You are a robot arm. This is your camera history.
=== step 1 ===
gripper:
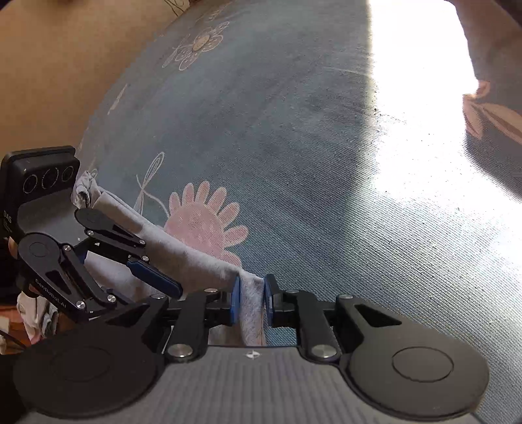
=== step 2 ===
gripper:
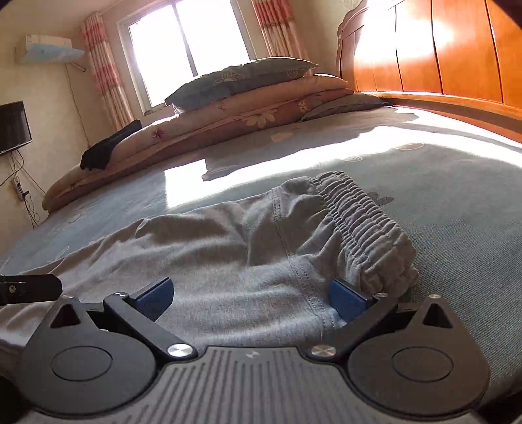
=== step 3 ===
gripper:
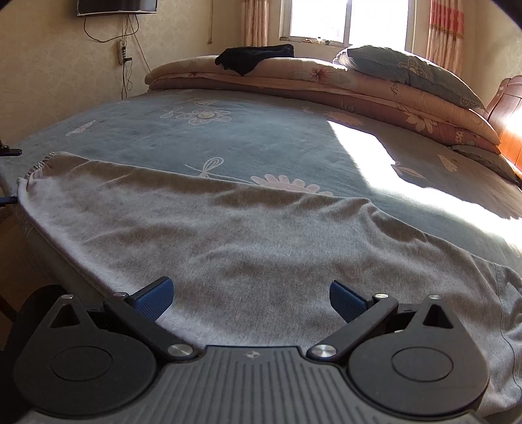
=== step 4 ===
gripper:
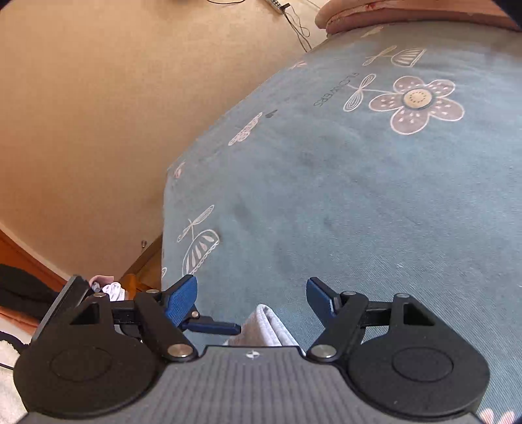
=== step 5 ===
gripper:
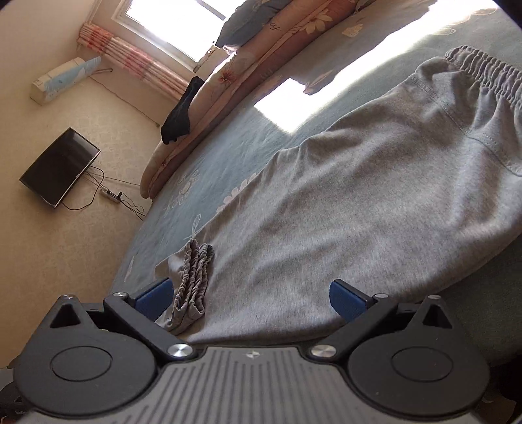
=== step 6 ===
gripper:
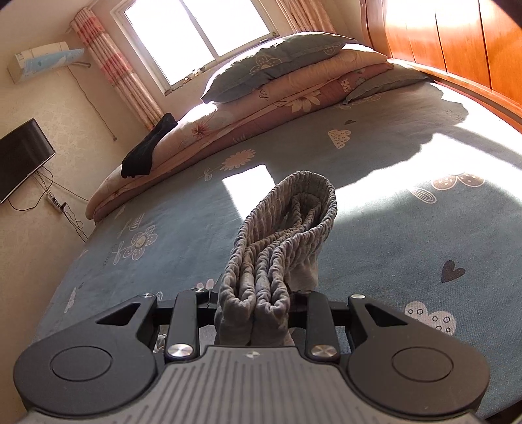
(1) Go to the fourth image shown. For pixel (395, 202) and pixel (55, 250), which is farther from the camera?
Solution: pixel (55, 250)
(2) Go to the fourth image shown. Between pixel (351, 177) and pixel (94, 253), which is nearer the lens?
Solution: pixel (351, 177)
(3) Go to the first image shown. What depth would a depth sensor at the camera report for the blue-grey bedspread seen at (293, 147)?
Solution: 21.1 cm
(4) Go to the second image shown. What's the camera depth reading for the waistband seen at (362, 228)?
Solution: 15.6 cm
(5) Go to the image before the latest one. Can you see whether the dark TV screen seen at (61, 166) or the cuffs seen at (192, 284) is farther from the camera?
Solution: the dark TV screen
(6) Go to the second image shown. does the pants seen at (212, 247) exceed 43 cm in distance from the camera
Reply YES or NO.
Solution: NO
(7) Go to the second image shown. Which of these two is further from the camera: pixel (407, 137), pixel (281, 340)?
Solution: pixel (407, 137)
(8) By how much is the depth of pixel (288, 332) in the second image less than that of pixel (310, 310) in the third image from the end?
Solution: 10.7 cm
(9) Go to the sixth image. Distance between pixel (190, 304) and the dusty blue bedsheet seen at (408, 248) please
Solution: 37.1 cm
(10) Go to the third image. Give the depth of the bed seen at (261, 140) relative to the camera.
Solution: 51.9 cm
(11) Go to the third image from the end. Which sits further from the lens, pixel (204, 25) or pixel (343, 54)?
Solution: pixel (204, 25)
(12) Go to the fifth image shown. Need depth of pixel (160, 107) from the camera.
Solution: 260.9 cm
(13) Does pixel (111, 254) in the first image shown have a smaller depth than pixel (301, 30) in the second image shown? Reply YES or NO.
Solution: YES
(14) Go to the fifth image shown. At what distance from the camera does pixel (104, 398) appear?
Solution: 3.5 cm
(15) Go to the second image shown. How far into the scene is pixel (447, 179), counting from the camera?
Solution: 22.7 cm
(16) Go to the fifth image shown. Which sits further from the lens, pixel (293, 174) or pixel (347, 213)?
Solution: pixel (293, 174)
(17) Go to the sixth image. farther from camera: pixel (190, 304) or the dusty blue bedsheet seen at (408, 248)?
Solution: the dusty blue bedsheet seen at (408, 248)
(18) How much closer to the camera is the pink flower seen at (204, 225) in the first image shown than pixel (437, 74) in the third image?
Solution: 41.8 cm
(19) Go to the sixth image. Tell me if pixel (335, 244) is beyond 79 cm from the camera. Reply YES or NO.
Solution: NO
